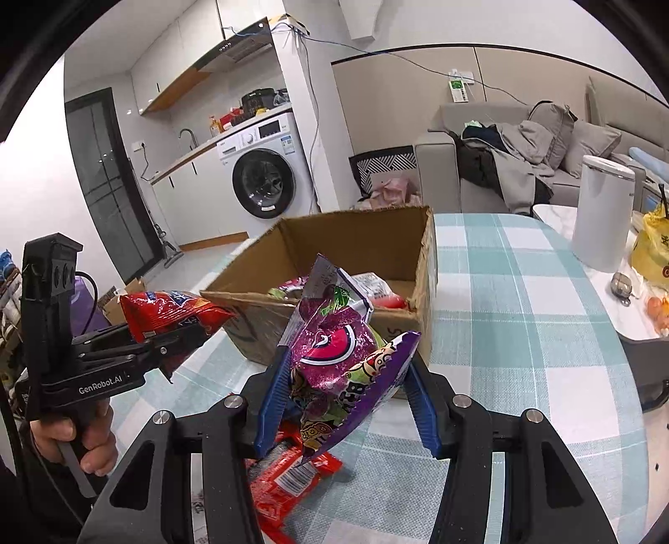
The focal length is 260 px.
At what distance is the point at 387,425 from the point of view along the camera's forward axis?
0.179 m

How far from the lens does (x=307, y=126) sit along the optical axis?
125.1 cm

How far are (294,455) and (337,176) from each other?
160.8 cm

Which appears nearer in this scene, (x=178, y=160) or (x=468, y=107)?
(x=468, y=107)

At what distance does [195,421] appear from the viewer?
63 mm

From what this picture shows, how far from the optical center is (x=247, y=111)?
145.6 cm

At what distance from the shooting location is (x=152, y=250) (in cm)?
203.4

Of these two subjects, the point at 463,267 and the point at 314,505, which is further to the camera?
the point at 463,267

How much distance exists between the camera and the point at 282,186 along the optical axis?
4.823ft

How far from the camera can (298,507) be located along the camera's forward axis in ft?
0.439

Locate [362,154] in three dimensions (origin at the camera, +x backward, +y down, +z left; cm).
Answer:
(-170.0, -99.9, -11.8)

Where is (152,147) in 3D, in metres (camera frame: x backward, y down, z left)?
(-1.755, -1.462, 1.986)

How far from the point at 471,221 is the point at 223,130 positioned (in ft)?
6.913

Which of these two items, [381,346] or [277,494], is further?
[277,494]

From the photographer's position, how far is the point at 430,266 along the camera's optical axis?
0.603 feet

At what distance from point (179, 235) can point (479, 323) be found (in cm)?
276.2

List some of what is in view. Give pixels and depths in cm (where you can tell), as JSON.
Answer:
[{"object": "box", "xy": [376, 242], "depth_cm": 28.4}, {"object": "white cylinder", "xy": [602, 213]}, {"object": "red wrapper", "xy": [284, 481], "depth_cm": 13.3}, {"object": "yellow bag", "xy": [652, 250]}]

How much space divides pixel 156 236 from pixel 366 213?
2.697m
